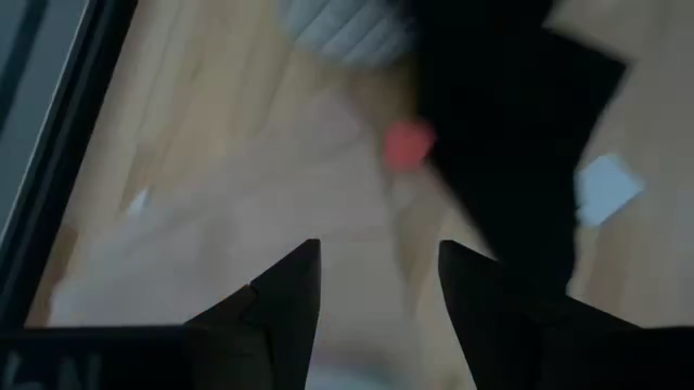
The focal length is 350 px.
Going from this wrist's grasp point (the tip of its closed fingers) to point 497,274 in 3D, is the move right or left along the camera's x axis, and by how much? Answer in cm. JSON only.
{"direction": "right", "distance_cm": 2.3}

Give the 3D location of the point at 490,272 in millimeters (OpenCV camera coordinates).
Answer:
(32, 17, 81)

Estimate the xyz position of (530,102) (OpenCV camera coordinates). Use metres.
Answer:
(0.130, -0.069, 0.250)

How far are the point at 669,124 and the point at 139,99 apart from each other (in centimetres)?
39.5

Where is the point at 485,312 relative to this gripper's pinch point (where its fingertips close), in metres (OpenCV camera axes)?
(0.020, 0.006, -0.033)

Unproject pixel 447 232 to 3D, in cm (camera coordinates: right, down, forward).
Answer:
(6.9, 2.4, 24.7)

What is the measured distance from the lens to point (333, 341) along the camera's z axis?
242 mm

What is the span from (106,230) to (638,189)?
383 mm

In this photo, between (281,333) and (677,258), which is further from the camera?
(677,258)

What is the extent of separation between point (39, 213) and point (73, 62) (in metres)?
0.117

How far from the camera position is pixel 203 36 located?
278 mm

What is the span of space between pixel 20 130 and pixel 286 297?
30.9cm

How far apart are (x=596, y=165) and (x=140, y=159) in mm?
333

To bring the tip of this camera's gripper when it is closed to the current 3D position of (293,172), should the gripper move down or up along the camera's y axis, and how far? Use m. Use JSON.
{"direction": "up", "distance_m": 0.037}

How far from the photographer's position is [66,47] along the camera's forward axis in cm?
26.6

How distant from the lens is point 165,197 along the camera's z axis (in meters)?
0.254

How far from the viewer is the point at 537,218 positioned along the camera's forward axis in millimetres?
243

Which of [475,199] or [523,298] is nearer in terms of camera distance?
[523,298]

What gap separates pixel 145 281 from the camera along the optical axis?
0.246 metres

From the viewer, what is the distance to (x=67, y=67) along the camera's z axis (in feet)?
0.867

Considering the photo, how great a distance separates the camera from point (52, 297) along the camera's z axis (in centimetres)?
25.1

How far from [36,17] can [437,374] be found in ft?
1.311

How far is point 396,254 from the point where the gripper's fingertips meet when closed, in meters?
0.138

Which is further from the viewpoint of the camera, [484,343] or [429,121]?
[429,121]

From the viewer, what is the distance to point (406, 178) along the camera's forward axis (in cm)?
24.9
